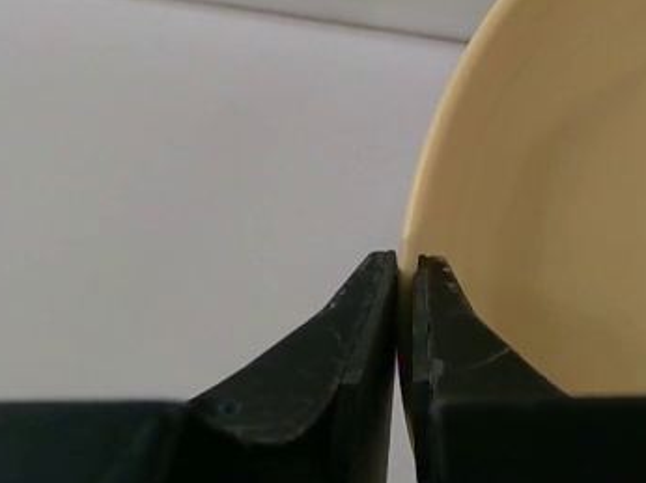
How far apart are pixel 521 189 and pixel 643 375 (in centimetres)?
5.7

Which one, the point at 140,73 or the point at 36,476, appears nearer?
the point at 36,476

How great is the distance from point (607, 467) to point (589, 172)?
0.484ft

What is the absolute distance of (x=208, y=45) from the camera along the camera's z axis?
0.669 meters

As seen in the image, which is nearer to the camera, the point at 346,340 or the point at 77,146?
the point at 346,340

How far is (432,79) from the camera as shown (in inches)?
28.67

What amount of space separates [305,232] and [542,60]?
1.690ft

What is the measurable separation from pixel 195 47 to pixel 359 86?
0.156 meters

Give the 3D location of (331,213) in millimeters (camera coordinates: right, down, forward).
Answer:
(9, -26, 675)

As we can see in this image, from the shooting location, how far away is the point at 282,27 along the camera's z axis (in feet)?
2.273

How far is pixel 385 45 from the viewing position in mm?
720

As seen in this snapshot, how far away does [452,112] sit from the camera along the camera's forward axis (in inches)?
5.65

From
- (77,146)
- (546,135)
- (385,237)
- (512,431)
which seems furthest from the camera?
(385,237)

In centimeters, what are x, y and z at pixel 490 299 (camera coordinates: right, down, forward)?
(3.8, 1.3, 16.3)

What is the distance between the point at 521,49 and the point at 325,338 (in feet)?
0.283

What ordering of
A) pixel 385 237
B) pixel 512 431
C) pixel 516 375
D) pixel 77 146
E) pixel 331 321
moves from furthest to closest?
1. pixel 385 237
2. pixel 77 146
3. pixel 331 321
4. pixel 516 375
5. pixel 512 431

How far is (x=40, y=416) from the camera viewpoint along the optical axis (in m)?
0.036

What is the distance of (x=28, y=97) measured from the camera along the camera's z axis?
0.620 meters

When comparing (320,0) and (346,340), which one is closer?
(346,340)

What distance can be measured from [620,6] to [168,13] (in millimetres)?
567

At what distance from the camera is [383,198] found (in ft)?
2.271

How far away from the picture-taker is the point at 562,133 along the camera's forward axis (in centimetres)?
16.4

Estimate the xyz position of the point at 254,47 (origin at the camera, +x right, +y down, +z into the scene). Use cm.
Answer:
(-6.2, -18.0, 68.2)
